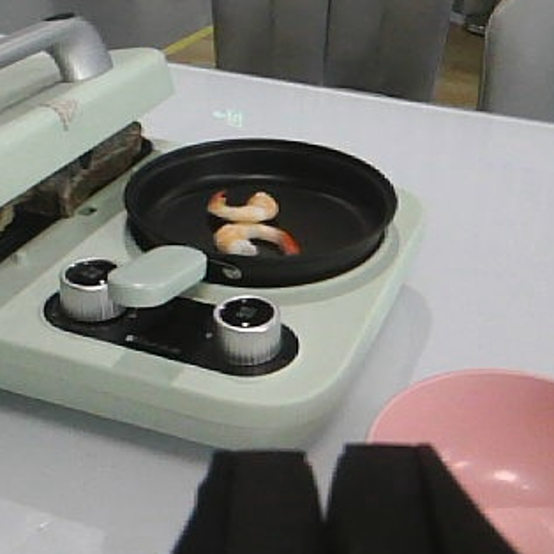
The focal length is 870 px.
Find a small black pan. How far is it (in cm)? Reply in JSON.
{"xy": [344, 217], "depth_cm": 54.3}
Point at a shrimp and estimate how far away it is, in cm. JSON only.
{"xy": [237, 242], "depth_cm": 49.1}
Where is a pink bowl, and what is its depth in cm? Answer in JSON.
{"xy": [539, 484], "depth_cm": 39.6}
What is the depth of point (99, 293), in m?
0.422
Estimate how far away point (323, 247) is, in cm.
50.9
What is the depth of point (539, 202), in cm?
71.0
